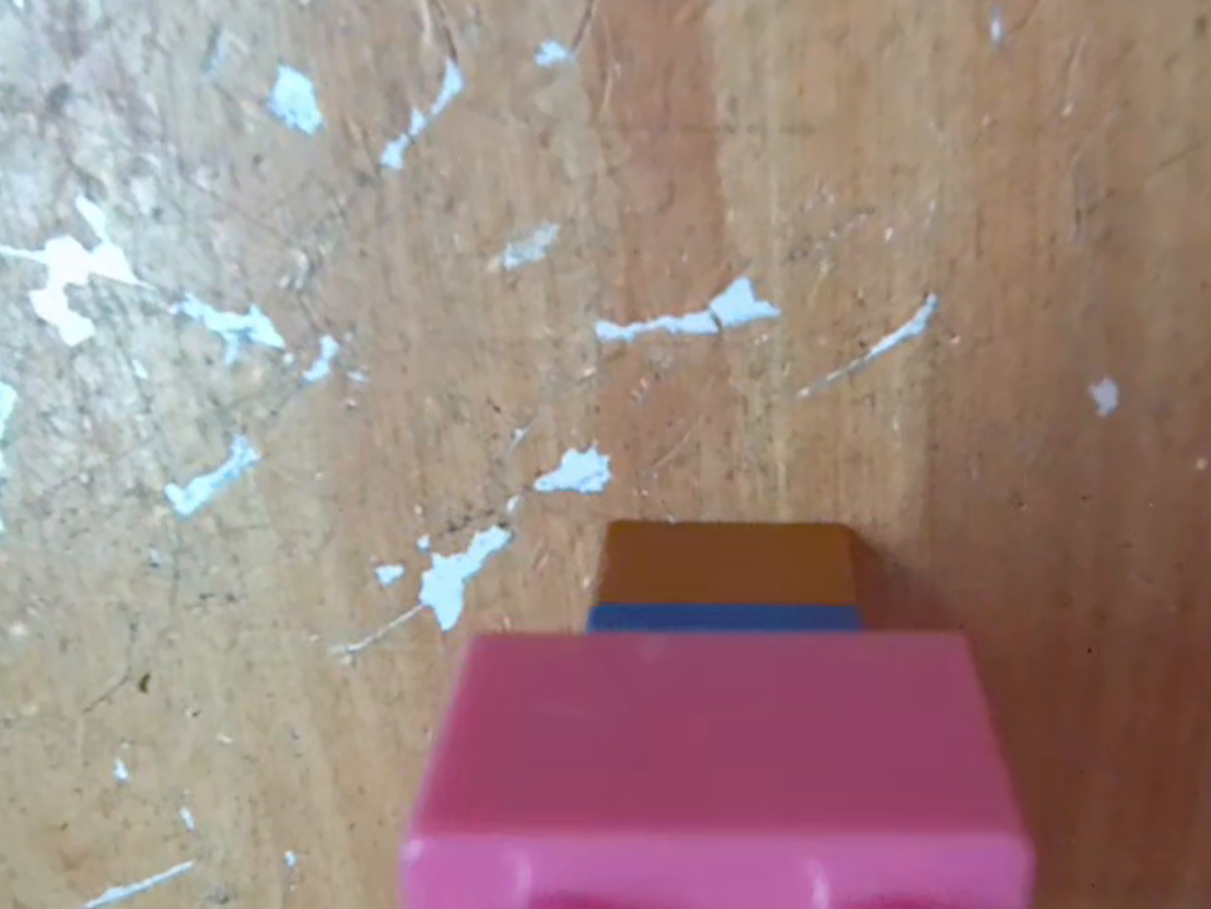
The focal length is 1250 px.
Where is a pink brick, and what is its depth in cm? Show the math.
Position in the image: (722, 859)
Endpoints: (403, 880), (1030, 880)
Apparent size = 1030 - 403 = 627 px
Real size ≈ 3.3 cm
Distance from the camera = focal length * real size / apparent size = 1250 * 3.3 / 627 = 6.6 cm
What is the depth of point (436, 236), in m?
0.149
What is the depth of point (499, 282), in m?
0.151
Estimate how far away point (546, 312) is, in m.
0.153
